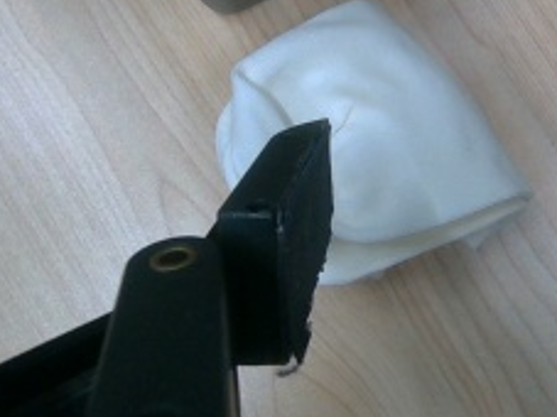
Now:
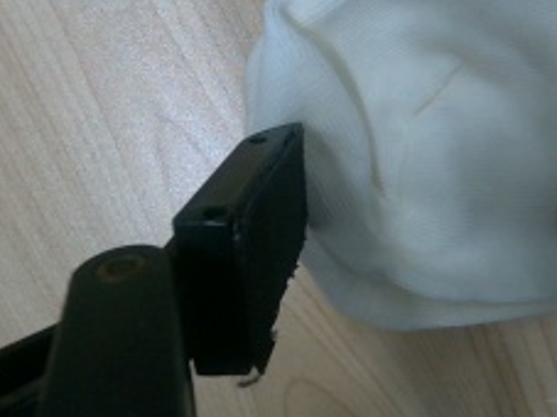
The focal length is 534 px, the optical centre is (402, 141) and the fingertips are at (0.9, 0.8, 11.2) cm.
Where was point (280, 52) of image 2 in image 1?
[245, 101]
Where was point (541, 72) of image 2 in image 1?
[411, 99]
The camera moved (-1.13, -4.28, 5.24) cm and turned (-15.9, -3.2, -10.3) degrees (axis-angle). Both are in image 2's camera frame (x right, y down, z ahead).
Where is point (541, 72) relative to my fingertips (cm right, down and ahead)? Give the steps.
Match in image 1: (411, 99)
Lens distortion: small
Without the rotation = (411, 99) rotated by (15.9, 3.2, 10.3) degrees = (464, -52)
Disparity in y = -52 - 72 = -124 px
Pixels from centre = -52 - 141 = -193 px
Depth = (focal length * move down - pixels from centre * move ahead) / disparity = (534 * (-4.28) - (-193) * 5.24) / (-124) = (-2285.52 - (-1011.32)) / (-124) = -1274.2 / (-124) = 10.3 cm
Right of the camera = (x - centre x) * depth / focal length = (541 - 402) * 10.3 / 534 = 2.7 cm
Down from the camera = (y - centre y) * depth / focal length = (72 - 141) * 10.3 / 534 = -1.3 cm
Offset = (right, down, depth) - fingertips = (2.7, -1.3, 10.3) - (0.9, 0.8, 11.2) = (1.8, -2.1, -0.9) cm
Would closing now pinch that exact spot? no
